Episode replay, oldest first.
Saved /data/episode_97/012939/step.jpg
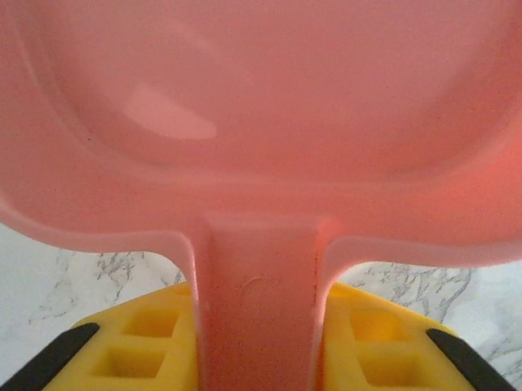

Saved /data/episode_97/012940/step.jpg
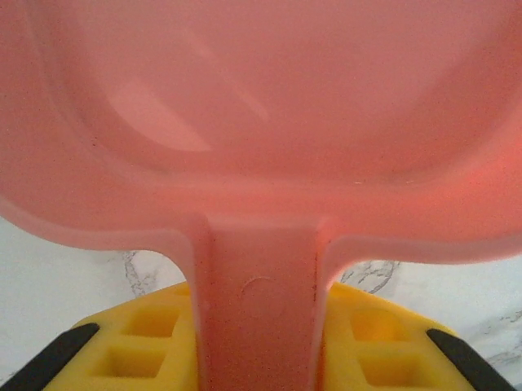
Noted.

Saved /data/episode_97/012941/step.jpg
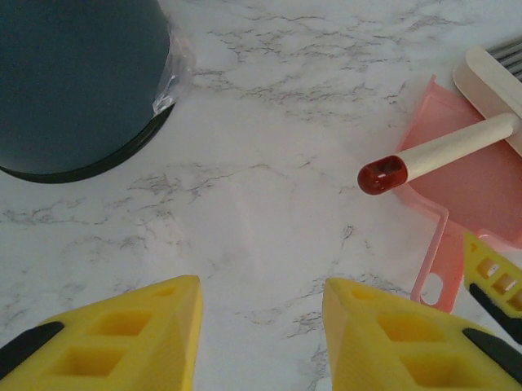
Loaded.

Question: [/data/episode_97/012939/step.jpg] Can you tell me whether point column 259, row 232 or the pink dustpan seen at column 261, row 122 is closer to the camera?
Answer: Point column 259, row 232.

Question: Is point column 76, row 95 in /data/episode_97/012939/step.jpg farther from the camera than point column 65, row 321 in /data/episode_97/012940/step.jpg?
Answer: No.

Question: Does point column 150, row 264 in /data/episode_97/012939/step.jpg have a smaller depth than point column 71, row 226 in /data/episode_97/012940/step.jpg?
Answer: No.

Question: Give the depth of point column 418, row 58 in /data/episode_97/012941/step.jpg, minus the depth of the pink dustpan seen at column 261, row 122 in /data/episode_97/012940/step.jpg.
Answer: 22.7 cm.

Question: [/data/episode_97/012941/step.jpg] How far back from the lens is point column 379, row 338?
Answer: Roughly 6.6 cm.

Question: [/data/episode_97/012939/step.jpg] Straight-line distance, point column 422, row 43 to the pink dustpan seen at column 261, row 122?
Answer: Roughly 4.4 cm.

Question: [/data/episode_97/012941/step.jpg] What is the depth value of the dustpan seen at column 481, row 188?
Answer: Roughly 27.6 cm.

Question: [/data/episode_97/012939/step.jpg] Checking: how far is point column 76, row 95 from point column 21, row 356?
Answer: Roughly 14.4 cm.

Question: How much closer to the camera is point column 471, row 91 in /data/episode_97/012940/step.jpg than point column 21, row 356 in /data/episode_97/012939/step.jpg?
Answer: 7.5 cm.

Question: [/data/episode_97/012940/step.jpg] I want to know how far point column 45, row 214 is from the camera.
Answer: Roughly 6.5 cm.

